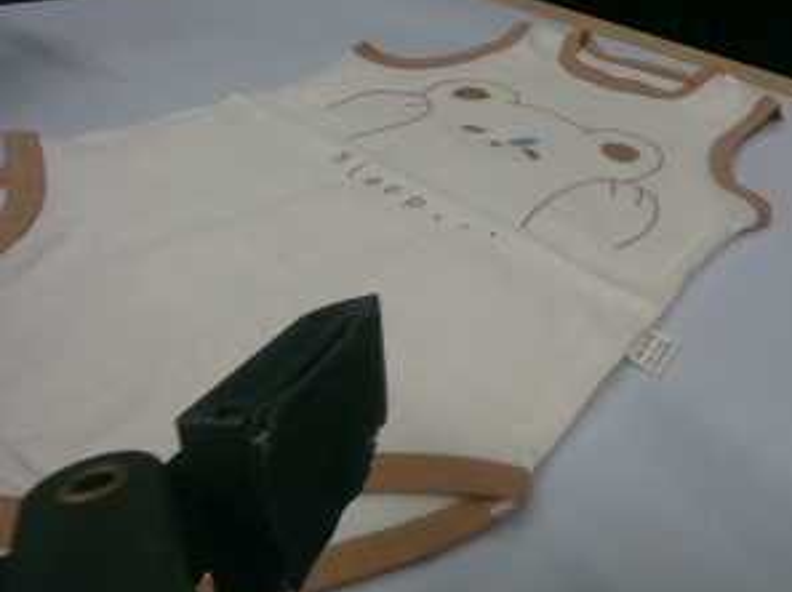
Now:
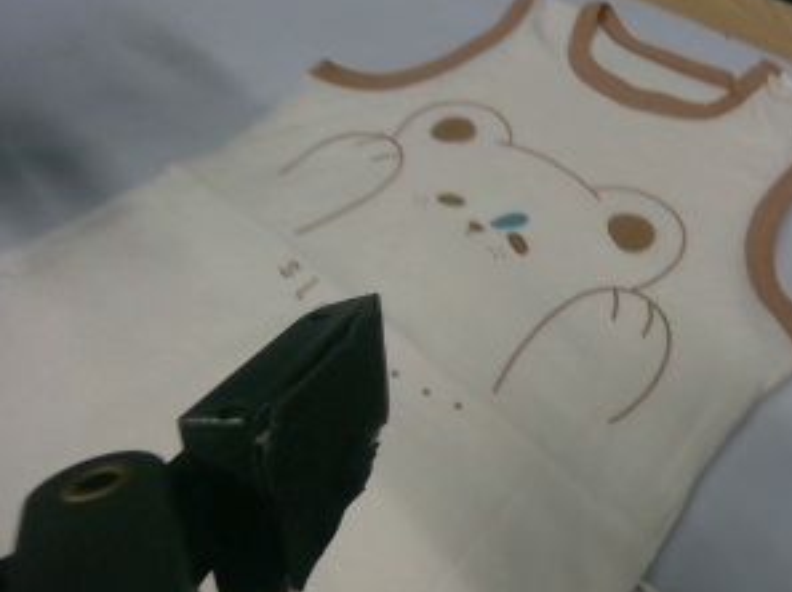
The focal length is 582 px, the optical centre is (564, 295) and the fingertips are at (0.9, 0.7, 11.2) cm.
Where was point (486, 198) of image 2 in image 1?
[502, 129]
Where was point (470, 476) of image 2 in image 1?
[507, 270]
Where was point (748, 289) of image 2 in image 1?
[714, 183]
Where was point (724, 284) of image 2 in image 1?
[695, 179]
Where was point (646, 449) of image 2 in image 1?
[647, 261]
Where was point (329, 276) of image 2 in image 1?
[377, 161]
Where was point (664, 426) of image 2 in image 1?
[659, 249]
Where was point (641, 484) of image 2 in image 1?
[644, 277]
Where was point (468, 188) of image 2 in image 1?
[486, 123]
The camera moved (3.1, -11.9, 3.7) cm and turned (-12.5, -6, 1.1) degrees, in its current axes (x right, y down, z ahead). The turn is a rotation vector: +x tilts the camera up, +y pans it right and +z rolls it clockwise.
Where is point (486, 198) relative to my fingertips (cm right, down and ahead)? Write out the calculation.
In image 1: (502, 129)
Lens distortion: small
Without the rotation = (502, 129) rotated by (12.5, 6, -1.1) degrees = (556, -18)
Disparity in y = -18 − 198 = -216 px
Pixels from centre = -18 − 295 = -313 px
Depth = (focal length × move down − pixels from centre × move ahead) ÷ disparity = (582 × (-11.9) − (-313) × 3.7) ÷ (-216) = (-6925.8 − (-1158.1)) ÷ (-216) = -5767.7 ÷ (-216) = 26.7 cm
Right of the camera = (x − centre x) × depth ÷ focal length = (486 − 564) × 26.7 ÷ 582 = -3.6 cm
Down from the camera = (y − centre y) × depth ÷ focal length = (198 − 295) × 26.7 ÷ 582 = -4.5 cm
From the fingertips = (right, down, depth) − fingertips = (-3.6, -4.5, 26.7) − (0.9, 0.7, 11.2) = (-4.5, -5.2, 15.5) cm
If I closed now, would that point be between the fingertips? no
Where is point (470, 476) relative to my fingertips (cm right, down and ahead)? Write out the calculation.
In image 1: (507, 270)
Lens distortion: small
Without the rotation = (507, 270) rotated by (12.5, 6, -1.1) degrees = (566, 140)
Disparity in y = 140 − 476 = -336 px
Pixels from centre = 140 − 295 = -155 px
Depth = (focal length × move down − pixels from centre × move ahead) ÷ disparity = (582 × (-11.9) − (-155) × 3.7) ÷ (-336) = (-6925.8 − (-573.5)) ÷ (-336) = -6352.3 ÷ (-336) = 18.9 cm
Right of the camera = (x − centre x) × depth ÷ focal length = (470 − 564) × 18.9 ÷ 582 = -3.1 cm
Down from the camera = (y − centre y) × depth ÷ focal length = (476 − 295) × 18.9 ÷ 582 = 5.9 cm
From the fingertips = (right, down, depth) − fingertips = (-3.1, 5.9, 18.9) − (0.9, 0.7, 11.2) = (-4.0, 5.2, 7.7) cm
If I closed now, would that point be between the fingertips? no
